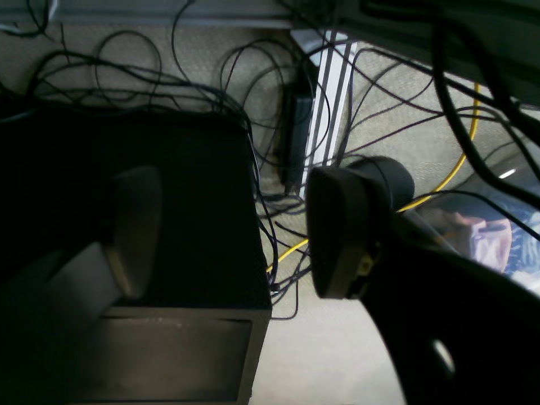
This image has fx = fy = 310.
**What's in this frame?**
A wrist-camera view of a big black box-like object on the left, a mess of thin dark cables on a light floor, and dark gripper fingers in the foreground.

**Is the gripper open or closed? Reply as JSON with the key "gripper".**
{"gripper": "open"}

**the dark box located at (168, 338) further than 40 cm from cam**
no

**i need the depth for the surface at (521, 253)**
88.5 cm

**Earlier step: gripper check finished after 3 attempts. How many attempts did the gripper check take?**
The gripper check took 3 attempts.

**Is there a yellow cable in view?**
Yes, there is.

